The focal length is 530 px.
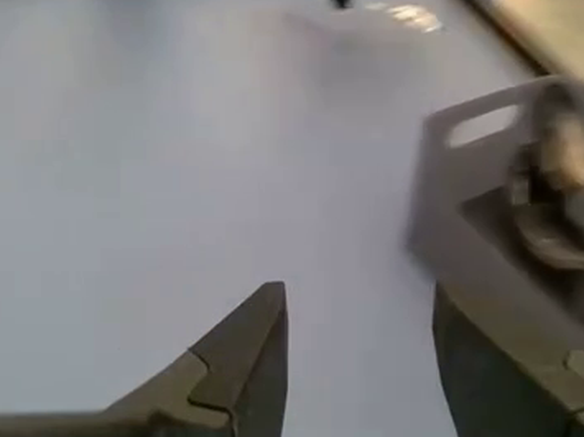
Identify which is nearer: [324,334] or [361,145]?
[324,334]

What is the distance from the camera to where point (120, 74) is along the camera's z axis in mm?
441

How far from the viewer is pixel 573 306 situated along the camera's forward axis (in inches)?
11.69

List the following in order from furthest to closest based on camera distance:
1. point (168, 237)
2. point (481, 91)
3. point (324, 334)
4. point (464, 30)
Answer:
point (464, 30) → point (481, 91) → point (168, 237) → point (324, 334)

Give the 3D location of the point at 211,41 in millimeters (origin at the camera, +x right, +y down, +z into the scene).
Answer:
(-73, -160, 490)

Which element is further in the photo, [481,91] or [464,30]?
[464,30]

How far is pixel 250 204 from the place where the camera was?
0.349 metres

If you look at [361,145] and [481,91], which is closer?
[361,145]

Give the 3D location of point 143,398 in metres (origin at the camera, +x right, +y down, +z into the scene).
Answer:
(-0.017, 0.021, 0.062)

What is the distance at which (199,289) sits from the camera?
0.979 ft

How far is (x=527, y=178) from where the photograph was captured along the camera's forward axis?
335 millimetres

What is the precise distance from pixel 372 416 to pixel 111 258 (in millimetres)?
168

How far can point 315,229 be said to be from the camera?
339 millimetres

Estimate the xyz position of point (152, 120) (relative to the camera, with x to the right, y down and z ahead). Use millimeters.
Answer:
(-103, -72, 401)

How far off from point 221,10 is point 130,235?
0.303 metres

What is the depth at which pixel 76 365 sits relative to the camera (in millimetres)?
261

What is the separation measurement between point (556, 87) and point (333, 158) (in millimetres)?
151

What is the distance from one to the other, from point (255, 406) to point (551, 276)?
0.284 m

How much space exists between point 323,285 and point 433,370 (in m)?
0.076

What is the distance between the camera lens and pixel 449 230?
29.0cm

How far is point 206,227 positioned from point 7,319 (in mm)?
118

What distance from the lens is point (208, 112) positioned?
415 millimetres

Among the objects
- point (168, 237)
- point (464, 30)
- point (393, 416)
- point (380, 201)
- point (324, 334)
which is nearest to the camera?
point (393, 416)
